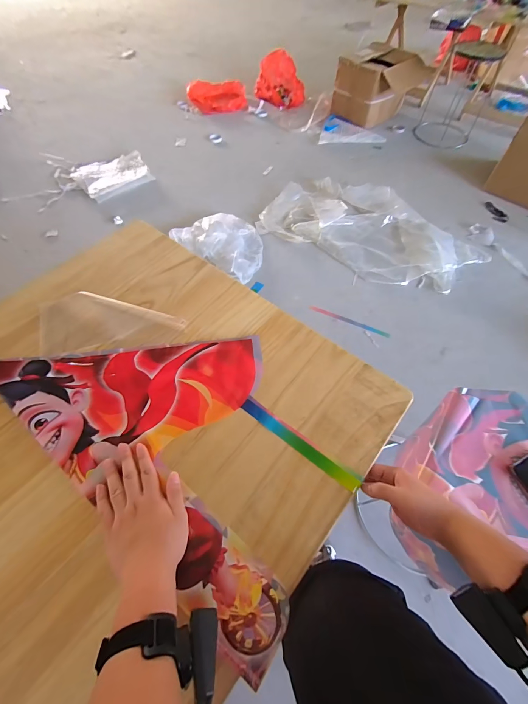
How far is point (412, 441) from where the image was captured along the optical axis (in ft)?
2.133

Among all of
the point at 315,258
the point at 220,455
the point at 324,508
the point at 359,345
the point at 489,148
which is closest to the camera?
the point at 324,508

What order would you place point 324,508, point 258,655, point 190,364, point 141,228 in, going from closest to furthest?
point 258,655
point 324,508
point 190,364
point 141,228

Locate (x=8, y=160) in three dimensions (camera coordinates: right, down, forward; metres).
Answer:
(-1.517, -1.141, 1.791)

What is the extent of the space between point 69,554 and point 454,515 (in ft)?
1.684

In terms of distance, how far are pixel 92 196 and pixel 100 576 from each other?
1746 mm

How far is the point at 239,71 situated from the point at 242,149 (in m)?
0.910

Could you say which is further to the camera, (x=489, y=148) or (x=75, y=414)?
(x=489, y=148)

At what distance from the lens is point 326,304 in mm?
1234

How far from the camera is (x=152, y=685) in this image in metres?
0.255

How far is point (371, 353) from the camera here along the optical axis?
115.4cm

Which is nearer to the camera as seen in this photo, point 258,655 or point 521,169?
point 258,655

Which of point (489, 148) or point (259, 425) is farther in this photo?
point (489, 148)

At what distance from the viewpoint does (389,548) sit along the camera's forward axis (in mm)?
843

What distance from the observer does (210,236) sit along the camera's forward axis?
1.381 m

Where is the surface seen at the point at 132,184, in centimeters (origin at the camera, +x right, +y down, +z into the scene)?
(-69.9, -88.8, 159.8)

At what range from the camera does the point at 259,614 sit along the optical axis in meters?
0.349

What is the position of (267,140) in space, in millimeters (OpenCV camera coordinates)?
(24, -1260, 1793)

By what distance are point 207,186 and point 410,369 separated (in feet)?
4.961

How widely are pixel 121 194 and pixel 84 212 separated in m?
0.207

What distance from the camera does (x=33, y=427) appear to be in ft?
1.594

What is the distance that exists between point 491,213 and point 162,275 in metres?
1.594

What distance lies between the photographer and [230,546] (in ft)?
1.338
